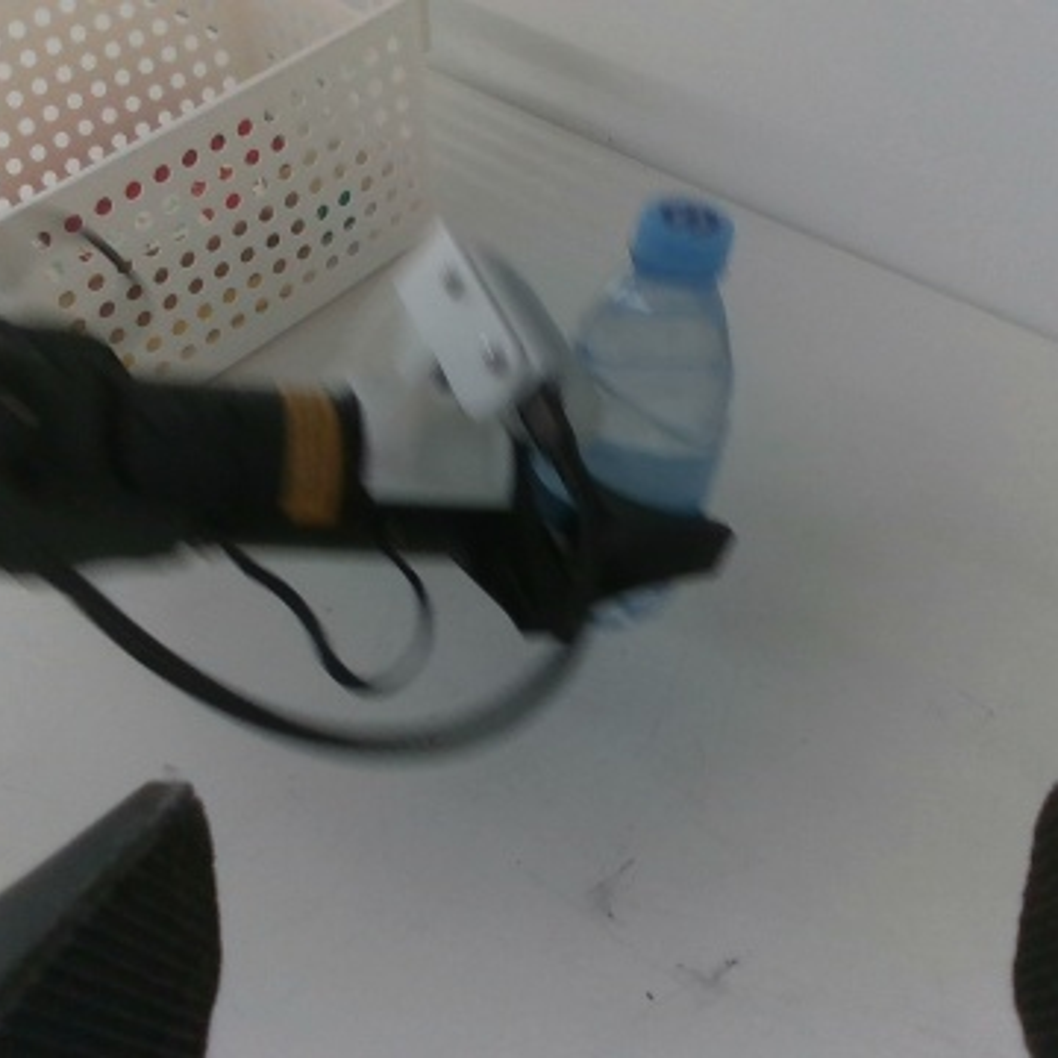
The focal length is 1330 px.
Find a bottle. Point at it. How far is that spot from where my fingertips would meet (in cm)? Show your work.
Where the fingertips would meet: at (621, 880), depth ≈ 11.9 cm
Bottle: at (653, 333), depth ≈ 42.2 cm
Ahead = object depth − fingertip depth = 42.2 − 11.9 = 30.3 cm
Right of the fingertips ≈ 2.7 cm
Down from the fingertips ≈ -9.3 cm
Straight-line distance = √(ahead² + right² + down²) = √(30.3² + 2.7² + (-9.3)²) = 31.8 cm
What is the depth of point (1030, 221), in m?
0.619
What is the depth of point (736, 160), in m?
0.726
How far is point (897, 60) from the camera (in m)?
0.614
